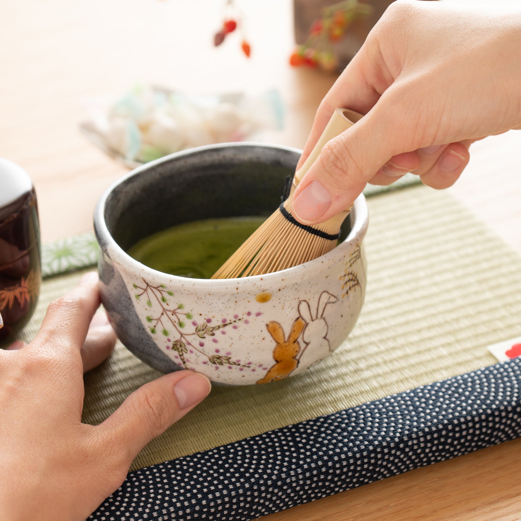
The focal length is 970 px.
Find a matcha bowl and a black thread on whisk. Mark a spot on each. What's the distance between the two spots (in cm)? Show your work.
Matcha bowl: pixel (221, 307), depth: about 40.2 cm
Black thread on whisk: pixel (307, 227), depth: about 42.3 cm
Offset in the image plane: about 5.0 cm
Depth offset = 42.3 - 40.2 = 2.1 cm
Total distance = sqrt(offset in the image plane^2 + depth offset^2) = sqrt(5.0^2 + 2.1^2) = 5.4 cm
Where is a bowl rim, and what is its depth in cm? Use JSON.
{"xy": [214, 283], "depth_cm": 39.6}
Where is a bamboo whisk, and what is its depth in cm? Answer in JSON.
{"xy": [288, 230], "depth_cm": 42.8}
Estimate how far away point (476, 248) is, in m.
0.548
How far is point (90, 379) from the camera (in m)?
0.475
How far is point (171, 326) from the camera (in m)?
0.414
